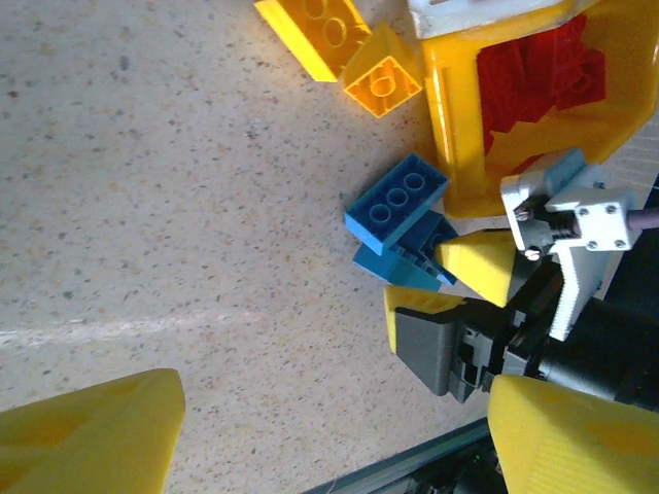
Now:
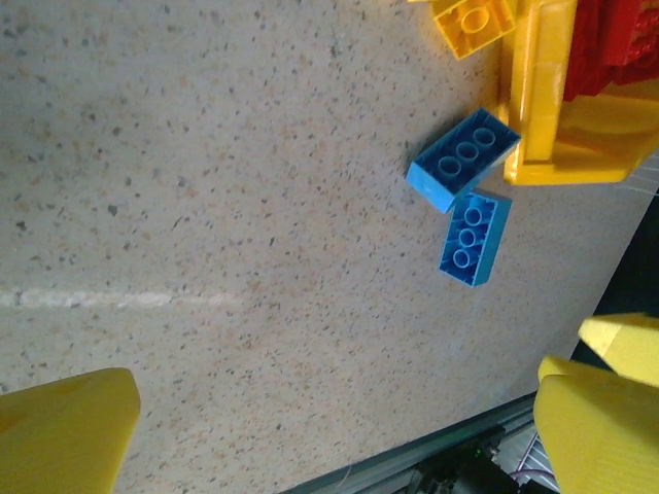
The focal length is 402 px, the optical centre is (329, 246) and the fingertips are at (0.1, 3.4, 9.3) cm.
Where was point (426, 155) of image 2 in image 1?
[358, 205]
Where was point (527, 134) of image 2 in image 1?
[456, 173]
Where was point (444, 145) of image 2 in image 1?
[375, 194]
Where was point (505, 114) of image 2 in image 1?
[434, 157]
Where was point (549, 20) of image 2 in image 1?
[454, 78]
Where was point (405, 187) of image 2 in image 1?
[346, 232]
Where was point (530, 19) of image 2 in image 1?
[436, 79]
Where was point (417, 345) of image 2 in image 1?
[389, 366]
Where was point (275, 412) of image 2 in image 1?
[247, 439]
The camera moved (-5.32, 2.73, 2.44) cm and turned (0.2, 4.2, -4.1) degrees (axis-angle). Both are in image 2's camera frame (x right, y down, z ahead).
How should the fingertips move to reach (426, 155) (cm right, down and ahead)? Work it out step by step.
In image 1: (358, 205)
Lens distortion: small
Without the rotation = (358, 205) rotated by (-0.2, -4.2, 4.1) degrees = (331, 208)
Parallax in x = 331 − 426 = -95 px
Pixels from centre = 331 − 329 = 2 px
Depth = (focal length × move right − pixels from centre × move ahead) / parallax = (402 × (-5.32) − 2 × 2.44) / (-95) = (-2138.64 − 4.88) / (-95) = -2143.52 / (-95) = 22.6 cm
Right of the camera = (x − centre x) × depth / focal length = (426 − 329) × 22.6 / 402 = 5.5 cm
Down from the camera = (y − centre y) × depth / focal length = (155 − 246) × 22.6 / 402 = -5.1 cm
Offset = (right, down, depth) − fingertips = (5.5, -5.1, 22.6) − (0.1, 3.4, 9.3) = (5.4, -8.5, 13.3) cm
Would closing now pinch that exact spot? no
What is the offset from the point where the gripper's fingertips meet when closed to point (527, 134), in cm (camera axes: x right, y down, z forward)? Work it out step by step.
In image 1: (456, 173)
Lens distortion: small
Without the rotation = (456, 173) rotated by (-0.2, -4.2, 4.1) degrees = (429, 184)
Parallax in x = 429 − 527 = -98 px
Pixels from centre = 429 − 329 = 100 px
Depth = (focal length × move right − pixels from centre × move ahead) / parallax = (402 × (-5.32) − 100 × 2.44) / (-98) = (-2138.64 − 244) / (-98) = -2382.64 / (-98) = 24.3 cm
Right of the camera ≈ 12.1 cm
Down from the camera ≈ -6.9 cm
Offset = (right, down, depth) − fingertips = (12.1, -6.9, 24.3) − (0.1, 3.4, 9.3) = (12.0, -10.3, 15.0) cm
Would closing now pinch that exact spot? no
